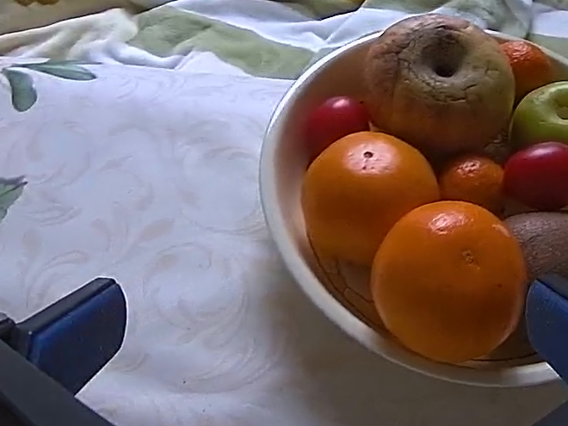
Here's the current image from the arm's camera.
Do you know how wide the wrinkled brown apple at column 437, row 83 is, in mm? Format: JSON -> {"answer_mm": 70}
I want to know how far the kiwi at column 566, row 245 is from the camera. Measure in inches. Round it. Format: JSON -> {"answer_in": 10}
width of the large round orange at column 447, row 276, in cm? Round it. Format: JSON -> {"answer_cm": 6}
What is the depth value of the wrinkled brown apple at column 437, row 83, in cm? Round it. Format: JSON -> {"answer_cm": 28}
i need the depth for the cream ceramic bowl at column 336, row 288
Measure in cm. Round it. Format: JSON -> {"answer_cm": 26}
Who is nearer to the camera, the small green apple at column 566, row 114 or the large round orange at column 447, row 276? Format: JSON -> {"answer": "large round orange"}
